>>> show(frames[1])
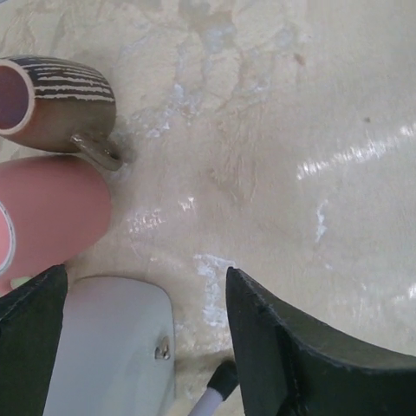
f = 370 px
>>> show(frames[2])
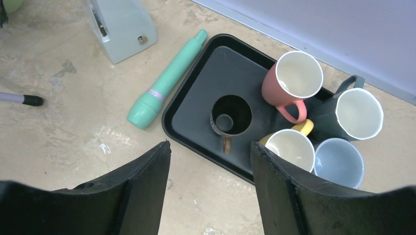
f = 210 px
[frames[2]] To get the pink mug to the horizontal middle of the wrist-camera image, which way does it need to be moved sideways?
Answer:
left
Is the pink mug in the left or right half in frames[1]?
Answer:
left
